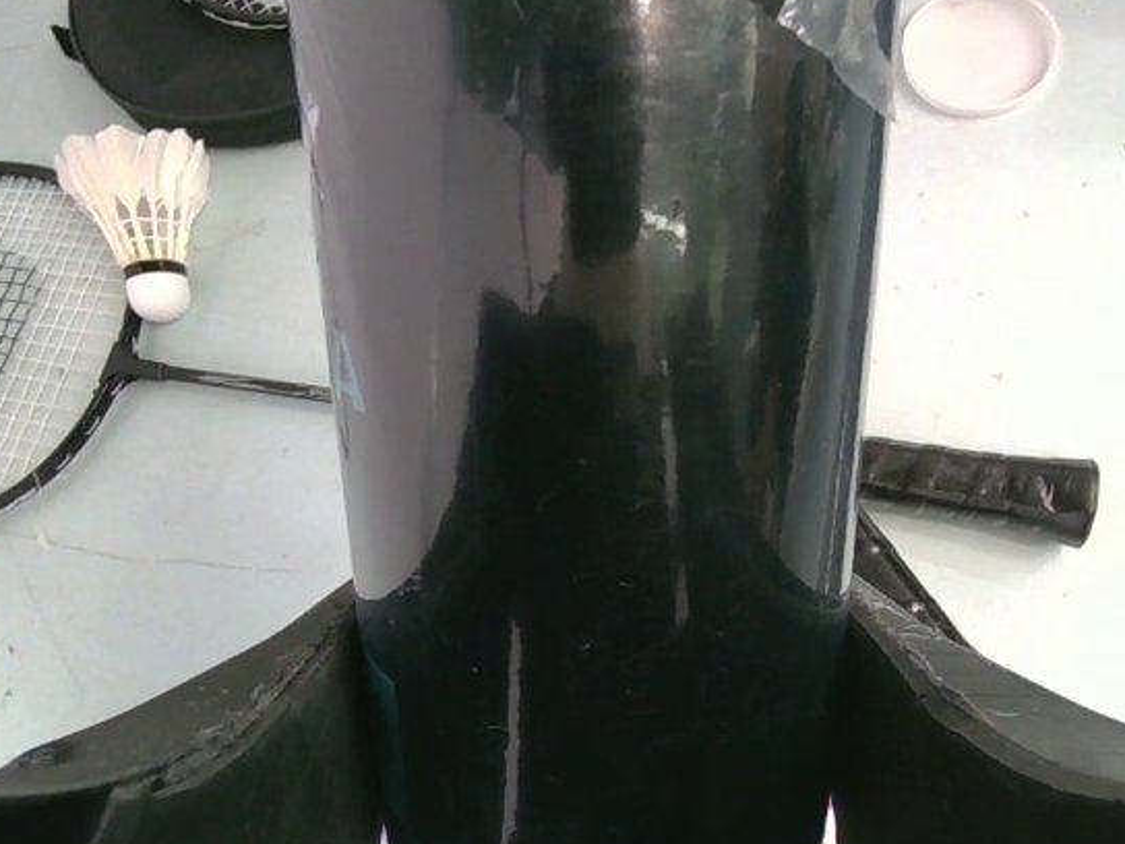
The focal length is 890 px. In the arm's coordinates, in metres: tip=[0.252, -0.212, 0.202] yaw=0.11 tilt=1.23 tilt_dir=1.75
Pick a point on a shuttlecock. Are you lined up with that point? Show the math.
Shuttlecock: pixel (131, 176)
Going straight down, the gripper lands at: (611, 580)
Gap right in the picture ≈ -0.248 m
Gap up in the picture ≈ 0.225 m
Picture right, in the arm's axes = (cos(yaw), sin(yaw)) = (cos(0.11), sin(0.11)) = (0.994, 0.110)
Picture up, in the arm's axes = (-sin(yaw), cos(yaw)) = (-0.110, 0.994)
Move = gap right * picture right + gap up * picture up = -0.248 * (0.994, 0.110) + 0.225 * (-0.110, 0.994) = (-0.271, 0.196) m
Target = tip + move = (0.252, -0.212) + (-0.271, 0.196) = (-0.019, -0.016) m
Length of the move = sqrt((-0.271)^2 + 0.196^2) = 0.334 m
Lined up (within 0.02 m)? 0.334 >= 0.02, so no
